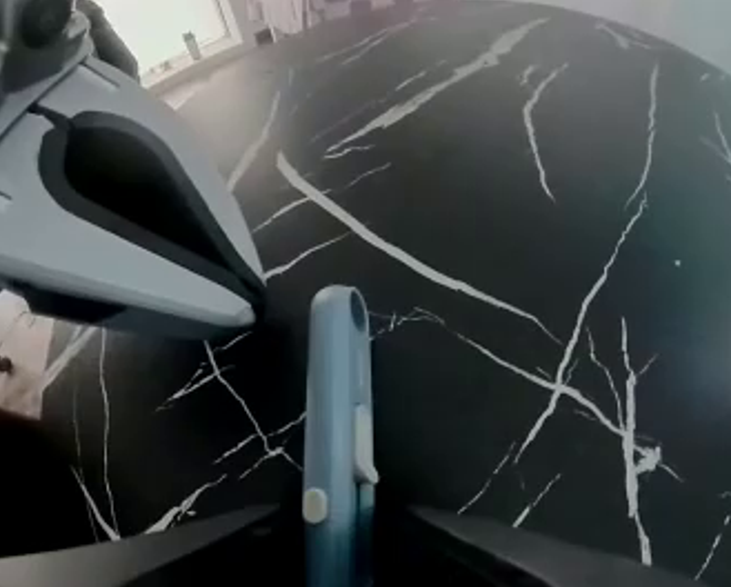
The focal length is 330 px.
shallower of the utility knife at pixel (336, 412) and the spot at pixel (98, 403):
the utility knife at pixel (336, 412)
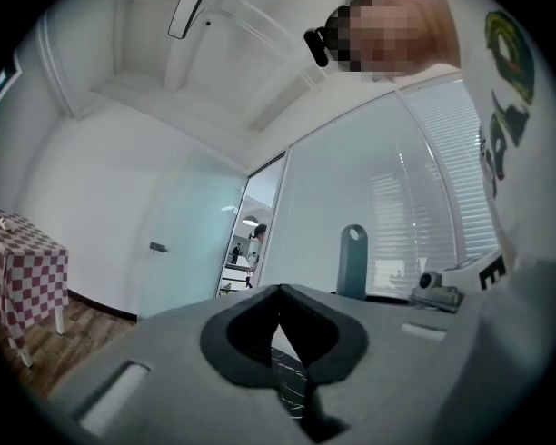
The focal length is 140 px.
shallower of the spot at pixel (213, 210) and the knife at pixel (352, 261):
the knife at pixel (352, 261)
